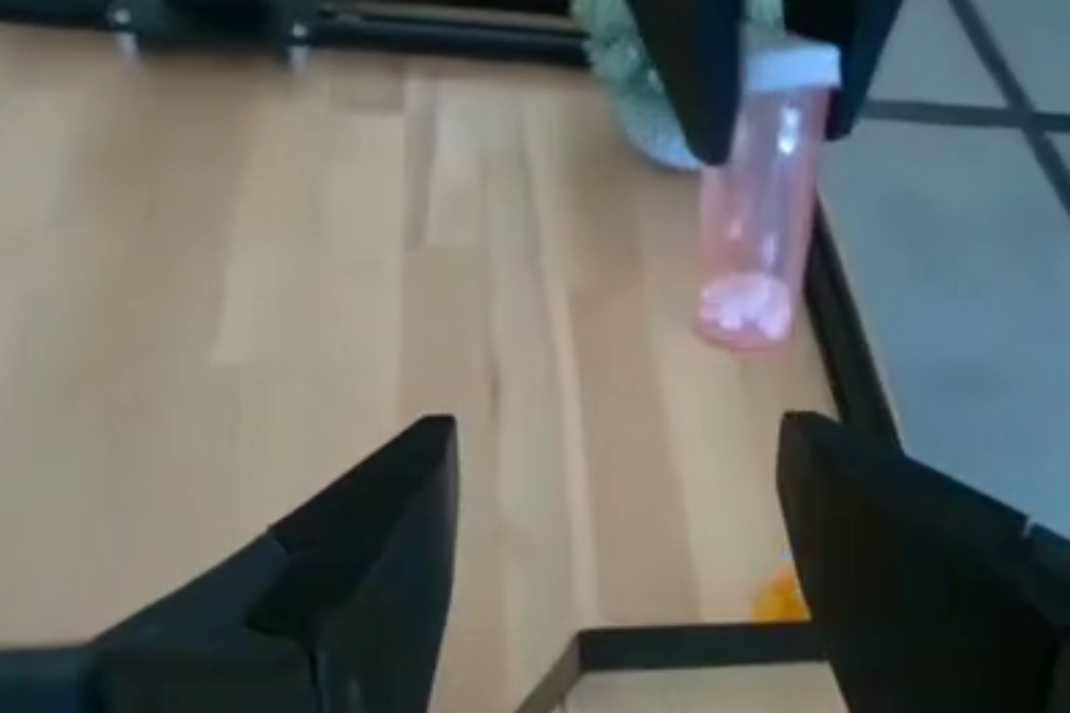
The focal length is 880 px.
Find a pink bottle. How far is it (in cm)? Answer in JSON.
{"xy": [758, 189], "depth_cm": 18.3}
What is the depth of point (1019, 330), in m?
1.645
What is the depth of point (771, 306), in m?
0.184
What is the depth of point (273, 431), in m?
0.428
